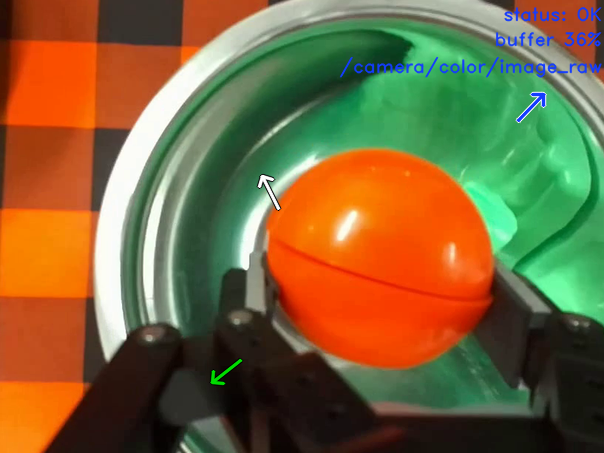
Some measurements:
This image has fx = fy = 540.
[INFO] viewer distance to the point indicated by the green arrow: 11.4 centimeters
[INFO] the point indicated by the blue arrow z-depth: 20.3 centimeters
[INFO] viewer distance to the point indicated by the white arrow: 23.1 centimeters
